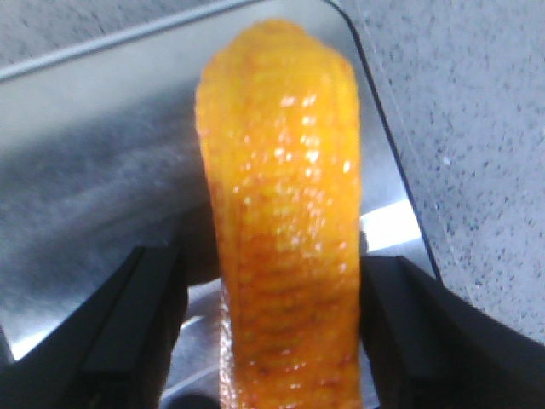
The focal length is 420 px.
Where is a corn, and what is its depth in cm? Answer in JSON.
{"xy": [277, 110], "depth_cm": 9.0}
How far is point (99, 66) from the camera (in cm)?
13.2
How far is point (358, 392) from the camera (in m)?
0.10
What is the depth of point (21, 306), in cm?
13.1
